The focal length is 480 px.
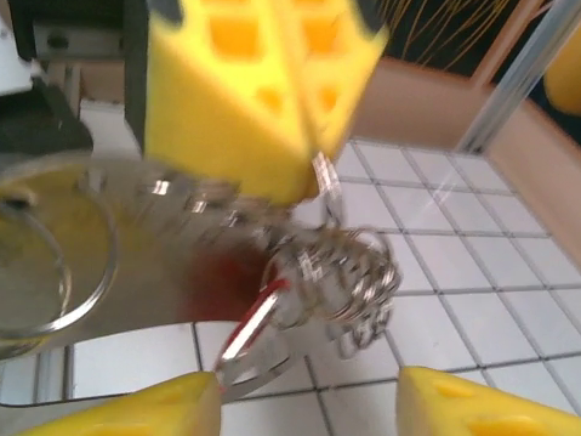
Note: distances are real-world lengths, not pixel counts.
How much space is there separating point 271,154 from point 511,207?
79.7 centimetres

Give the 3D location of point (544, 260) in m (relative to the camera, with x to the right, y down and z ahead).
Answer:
(0.379, 0.064, 0.709)

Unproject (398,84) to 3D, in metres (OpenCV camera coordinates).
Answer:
(0.184, -0.227, 0.813)

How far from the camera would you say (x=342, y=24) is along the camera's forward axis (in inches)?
4.02

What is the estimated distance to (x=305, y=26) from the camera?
3.92 inches

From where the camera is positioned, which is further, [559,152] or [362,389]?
[559,152]

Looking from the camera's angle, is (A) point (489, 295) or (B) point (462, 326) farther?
(A) point (489, 295)

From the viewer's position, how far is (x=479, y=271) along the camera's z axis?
0.634 metres

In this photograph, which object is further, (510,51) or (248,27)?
(510,51)

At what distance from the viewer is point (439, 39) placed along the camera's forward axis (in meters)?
0.776

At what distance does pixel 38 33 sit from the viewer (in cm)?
13.5

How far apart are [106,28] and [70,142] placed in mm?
238

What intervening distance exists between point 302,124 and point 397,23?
726mm

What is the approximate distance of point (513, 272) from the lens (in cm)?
65.8

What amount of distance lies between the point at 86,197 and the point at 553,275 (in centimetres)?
74.8

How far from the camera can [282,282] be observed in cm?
9.4

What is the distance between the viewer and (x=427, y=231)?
661 mm
